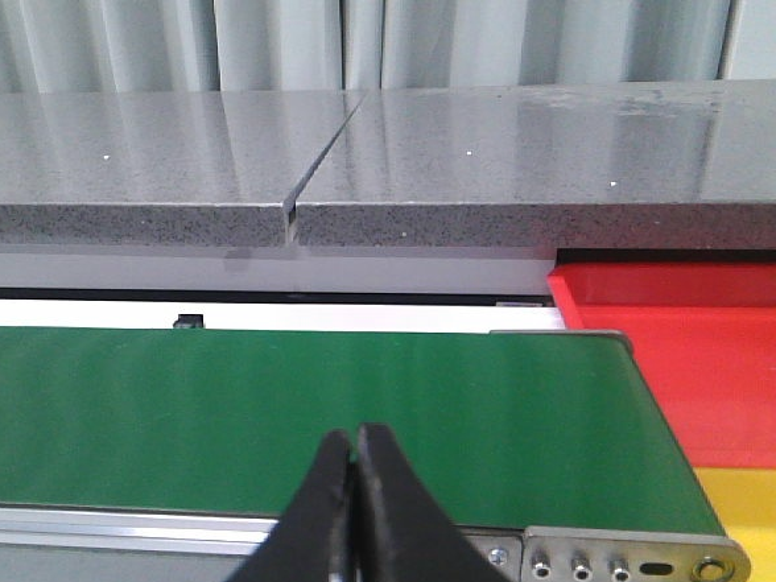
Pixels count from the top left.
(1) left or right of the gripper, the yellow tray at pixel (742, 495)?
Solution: Right, judging by the image.
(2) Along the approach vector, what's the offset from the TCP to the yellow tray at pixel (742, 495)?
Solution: Estimated 0.179 m.
